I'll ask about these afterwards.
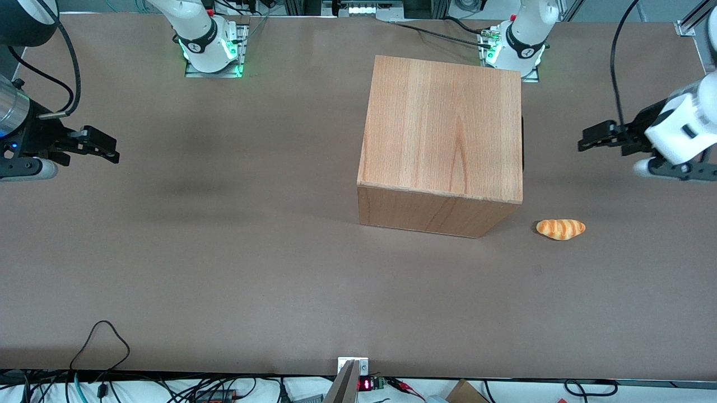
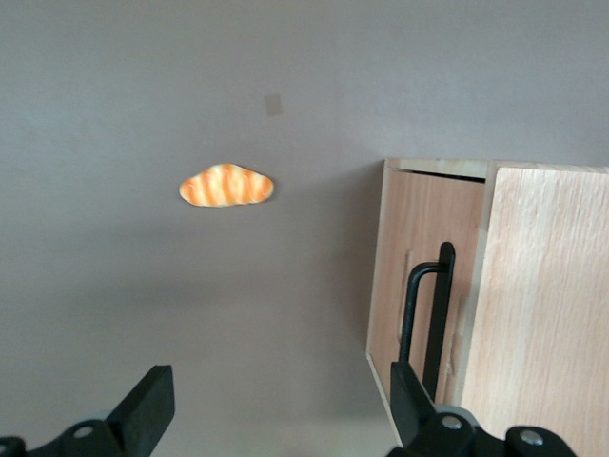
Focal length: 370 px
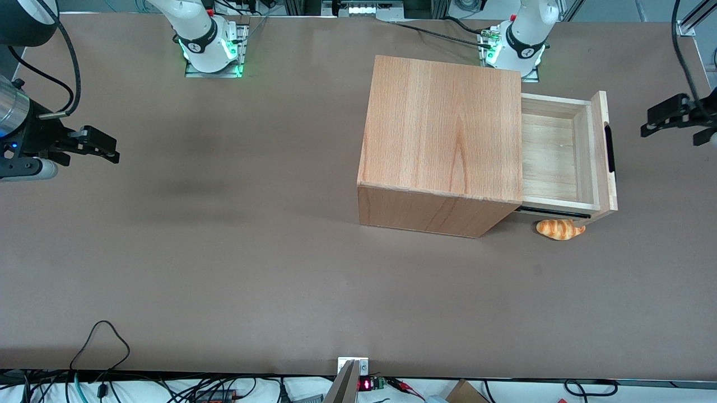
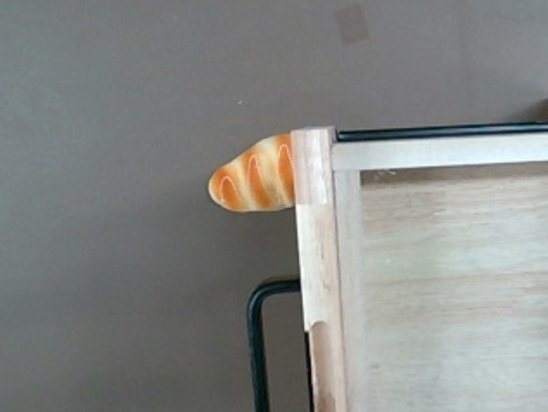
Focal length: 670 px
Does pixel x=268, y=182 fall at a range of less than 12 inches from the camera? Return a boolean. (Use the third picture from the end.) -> False
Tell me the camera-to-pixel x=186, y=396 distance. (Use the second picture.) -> 25.2 inches
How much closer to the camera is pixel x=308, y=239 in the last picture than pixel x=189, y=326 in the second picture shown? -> 12.2 inches
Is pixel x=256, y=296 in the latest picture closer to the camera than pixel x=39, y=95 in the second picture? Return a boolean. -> True
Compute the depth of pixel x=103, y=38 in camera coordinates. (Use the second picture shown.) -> 20.6 inches
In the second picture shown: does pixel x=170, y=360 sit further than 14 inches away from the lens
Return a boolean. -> True
